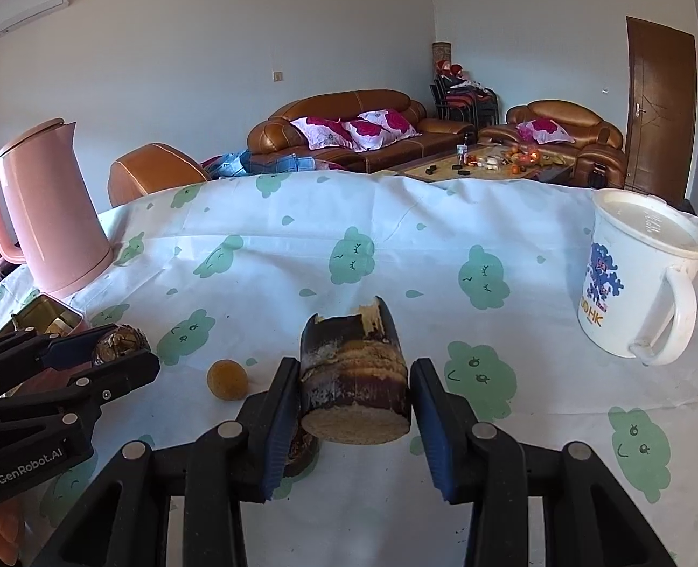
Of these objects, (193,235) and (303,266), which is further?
(193,235)

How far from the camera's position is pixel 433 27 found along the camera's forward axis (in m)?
3.364

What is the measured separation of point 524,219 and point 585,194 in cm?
8.5

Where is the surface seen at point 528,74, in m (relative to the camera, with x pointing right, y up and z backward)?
(2.102, 2.465, -2.902)

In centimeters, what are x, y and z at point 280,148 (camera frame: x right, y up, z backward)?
(-51.4, 100.1, -228.6)

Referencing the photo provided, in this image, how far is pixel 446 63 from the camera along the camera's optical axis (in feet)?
10.973

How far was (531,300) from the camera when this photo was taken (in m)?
0.236

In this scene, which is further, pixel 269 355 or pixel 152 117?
pixel 152 117

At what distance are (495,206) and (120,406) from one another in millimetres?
351

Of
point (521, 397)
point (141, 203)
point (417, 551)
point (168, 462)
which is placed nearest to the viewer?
point (168, 462)

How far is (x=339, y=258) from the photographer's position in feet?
1.021

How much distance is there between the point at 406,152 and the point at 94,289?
2.464 meters

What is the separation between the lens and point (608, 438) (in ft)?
0.418

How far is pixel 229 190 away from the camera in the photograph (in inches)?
14.77

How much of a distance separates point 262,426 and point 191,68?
277.8 cm

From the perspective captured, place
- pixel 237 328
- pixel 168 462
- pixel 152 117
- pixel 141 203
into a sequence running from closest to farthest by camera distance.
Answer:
1. pixel 168 462
2. pixel 237 328
3. pixel 141 203
4. pixel 152 117

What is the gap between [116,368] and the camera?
0.127 m

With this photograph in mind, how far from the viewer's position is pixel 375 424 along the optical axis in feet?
0.316

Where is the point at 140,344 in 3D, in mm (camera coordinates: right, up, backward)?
(-115, -34, -154)

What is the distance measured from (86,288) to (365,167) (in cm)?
208.9

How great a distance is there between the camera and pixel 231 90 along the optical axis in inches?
88.00

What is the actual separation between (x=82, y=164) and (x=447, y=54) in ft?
14.041

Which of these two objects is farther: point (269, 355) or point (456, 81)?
point (456, 81)
